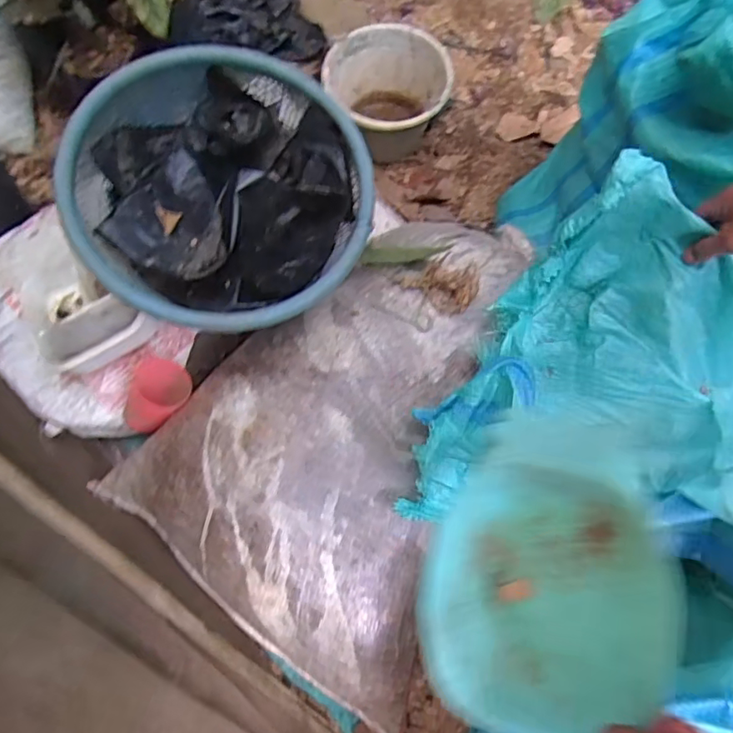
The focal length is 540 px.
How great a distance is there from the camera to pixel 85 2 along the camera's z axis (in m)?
0.946

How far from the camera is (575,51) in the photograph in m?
1.212

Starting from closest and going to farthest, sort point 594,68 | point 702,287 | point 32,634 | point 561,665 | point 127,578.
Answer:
point 32,634, point 561,665, point 127,578, point 702,287, point 594,68

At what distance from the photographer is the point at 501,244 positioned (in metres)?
0.856

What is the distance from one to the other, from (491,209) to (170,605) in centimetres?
90.8

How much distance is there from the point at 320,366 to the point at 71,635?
405 millimetres

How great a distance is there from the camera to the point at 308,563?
2.141ft

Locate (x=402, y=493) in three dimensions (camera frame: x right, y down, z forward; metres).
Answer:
(0.047, 0.165, 0.706)

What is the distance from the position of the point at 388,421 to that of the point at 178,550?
322 mm

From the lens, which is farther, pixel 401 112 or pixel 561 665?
pixel 401 112

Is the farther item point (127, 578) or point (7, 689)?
point (127, 578)

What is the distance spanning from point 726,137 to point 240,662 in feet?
2.722

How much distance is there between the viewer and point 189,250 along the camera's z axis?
2.243ft

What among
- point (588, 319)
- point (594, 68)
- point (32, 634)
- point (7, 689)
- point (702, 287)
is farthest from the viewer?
point (594, 68)

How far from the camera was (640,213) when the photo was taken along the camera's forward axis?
1.921ft

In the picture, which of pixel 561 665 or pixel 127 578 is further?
pixel 127 578

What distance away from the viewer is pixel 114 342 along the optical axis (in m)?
0.734

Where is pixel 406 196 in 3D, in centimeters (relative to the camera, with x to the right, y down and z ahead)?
(8.0, -34.6, 110.5)

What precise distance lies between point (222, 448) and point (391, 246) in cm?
37.3

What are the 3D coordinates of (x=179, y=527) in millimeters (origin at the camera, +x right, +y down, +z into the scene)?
(-232, 200, 673)

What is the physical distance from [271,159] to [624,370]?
0.519 metres

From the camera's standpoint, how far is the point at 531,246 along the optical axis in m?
0.882

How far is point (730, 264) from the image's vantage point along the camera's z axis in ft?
1.940
